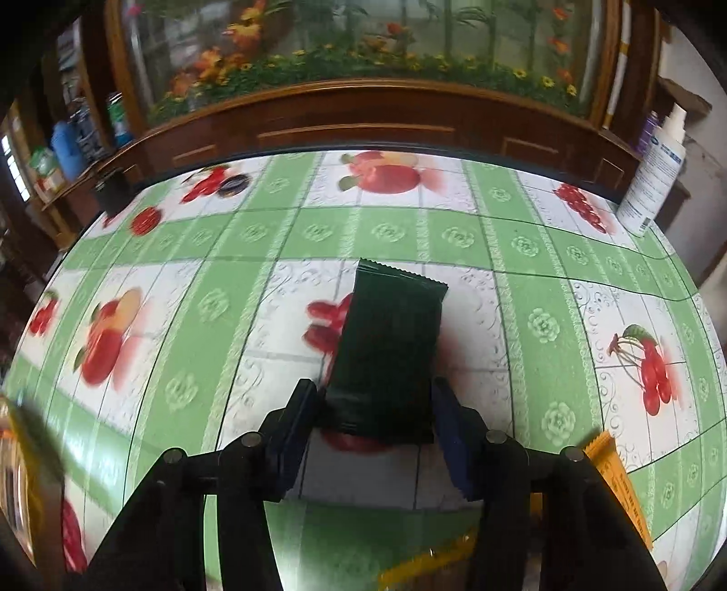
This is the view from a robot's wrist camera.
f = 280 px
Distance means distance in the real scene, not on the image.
distance from the spot at (210, 270) to the spot at (471, 143): 96 centimetres.
the spot at (201, 135) z distance from camera: 75 centimetres.
the spot at (175, 290) observed depth: 17 centimetres.
the spot at (210, 270) depth from viewpoint: 17 centimetres.
camera-nearest of the spot at (366, 133) and the spot at (448, 158): The spot at (448, 158).
the spot at (471, 143) z distance from camera: 80 centimetres.
the spot at (543, 465) observed depth: 6 centimetres.
d(the spot at (448, 158), the spot at (201, 135)): 101 centimetres.
